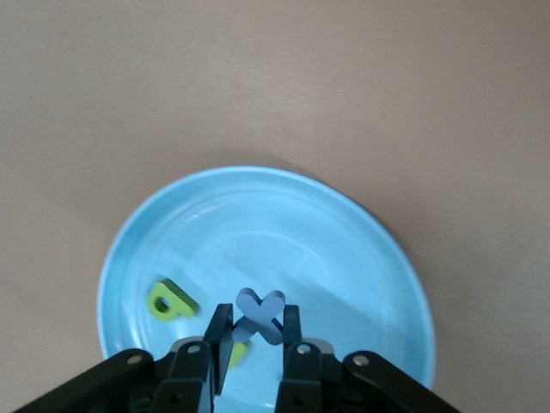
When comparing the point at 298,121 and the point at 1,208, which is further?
the point at 1,208

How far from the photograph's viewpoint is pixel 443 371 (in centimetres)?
19.7

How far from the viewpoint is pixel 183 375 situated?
3.83 inches

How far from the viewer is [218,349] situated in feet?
0.41

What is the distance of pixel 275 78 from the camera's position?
19.5 centimetres

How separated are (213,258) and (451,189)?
14.6cm

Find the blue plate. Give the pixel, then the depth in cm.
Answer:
(345,249), 19.0 cm

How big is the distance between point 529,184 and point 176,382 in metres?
0.19

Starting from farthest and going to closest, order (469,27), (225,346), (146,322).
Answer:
(146,322) → (469,27) → (225,346)

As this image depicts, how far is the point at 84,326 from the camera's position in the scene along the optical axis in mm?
248

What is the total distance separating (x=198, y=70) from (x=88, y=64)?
0.08 m

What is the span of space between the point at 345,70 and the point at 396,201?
80 mm

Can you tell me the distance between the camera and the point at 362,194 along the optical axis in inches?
7.60

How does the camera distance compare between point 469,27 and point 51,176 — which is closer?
point 469,27

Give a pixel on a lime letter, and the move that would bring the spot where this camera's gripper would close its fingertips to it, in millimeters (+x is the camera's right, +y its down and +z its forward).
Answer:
(170,299), offset (-59, -4, 50)

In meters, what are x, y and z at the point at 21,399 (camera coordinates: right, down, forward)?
(-0.208, 0.154, 0.270)

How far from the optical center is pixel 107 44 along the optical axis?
21.4cm

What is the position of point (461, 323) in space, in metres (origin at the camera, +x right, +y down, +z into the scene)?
(0.106, 0.066, 0.191)

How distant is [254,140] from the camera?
202 millimetres
